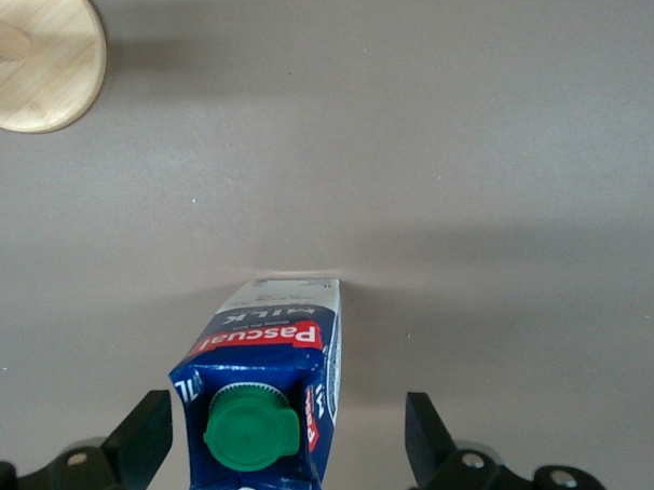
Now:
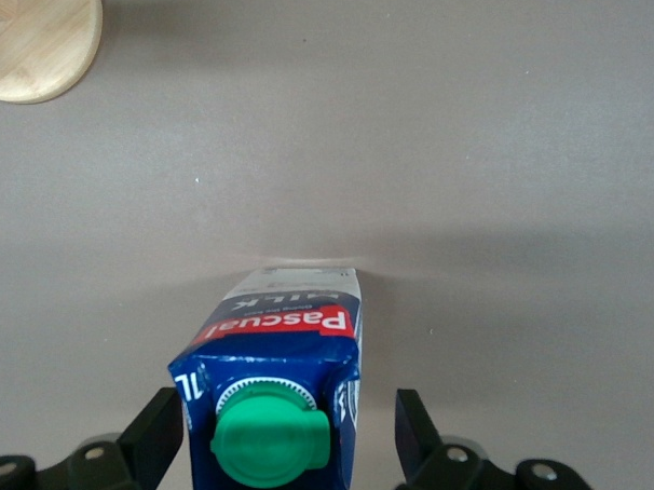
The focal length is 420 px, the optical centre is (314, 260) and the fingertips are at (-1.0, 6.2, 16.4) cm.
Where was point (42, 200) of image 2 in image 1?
[53, 219]
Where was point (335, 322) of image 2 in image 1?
[306, 335]
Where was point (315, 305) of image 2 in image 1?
[292, 321]
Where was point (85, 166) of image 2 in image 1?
[92, 189]
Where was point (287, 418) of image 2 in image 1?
[265, 415]
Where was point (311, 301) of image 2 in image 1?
[289, 317]
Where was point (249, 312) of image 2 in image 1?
[237, 326]
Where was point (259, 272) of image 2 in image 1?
[251, 284]
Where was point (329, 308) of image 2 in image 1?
[303, 323]
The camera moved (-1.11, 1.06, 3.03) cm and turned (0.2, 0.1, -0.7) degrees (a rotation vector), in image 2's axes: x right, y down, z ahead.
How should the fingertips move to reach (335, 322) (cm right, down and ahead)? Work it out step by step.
Same point in image 1: (306, 335)
Lens distortion: small
Without the rotation = (306, 335) rotated by (-0.2, -0.1, 0.7) degrees = (304, 336)
Disparity in x = 304 - 335 = -31 px
Pixels from centre = 304 - 314 = -10 px
Depth = (focal length · move right - pixels from centre · move ahead) / disparity = (420 · (-1.11) - (-10) · 3.03) / (-31) = (-466.2 - (-30.3)) / (-31) = -435.9 / (-31) = 14.1 cm
Right of the camera = (x - centre x) · depth / focal length = (335 - 314) · 14.1 / 420 = 0.7 cm
Down from the camera = (y - centre y) · depth / focal length = (322 - 260) · 14.1 / 420 = 2.1 cm
Offset = (right, down, depth) - fingertips = (0.7, 2.1, 14.1) - (-1.0, 6.2, 16.4) = (1.7, -4.1, -2.3) cm
Between the fingers? no
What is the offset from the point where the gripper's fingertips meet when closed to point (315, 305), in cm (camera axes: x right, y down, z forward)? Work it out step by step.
Same point in image 1: (292, 321)
Lens distortion: small
Without the rotation = (292, 321) rotated by (-0.2, -0.1, 0.7) degrees = (291, 322)
Disparity in x = 291 - 315 = -24 px
Pixels from centre = 291 - 314 = -23 px
Depth = (focal length · move right - pixels from centre · move ahead) / disparity = (420 · (-1.11) - (-23) · 3.03) / (-24) = (-466.2 - (-69.69)) / (-24) = -396.51 / (-24) = 16.5 cm
Right of the camera = (x - centre x) · depth / focal length = (315 - 314) · 16.5 / 420 = 0.0 cm
Down from the camera = (y - centre y) · depth / focal length = (305 - 260) · 16.5 / 420 = 1.8 cm
Offset = (right, down, depth) - fingertips = (0.0, 1.8, 16.5) - (-1.0, 6.2, 16.4) = (1.0, -4.4, 0.1) cm
Between the fingers? no
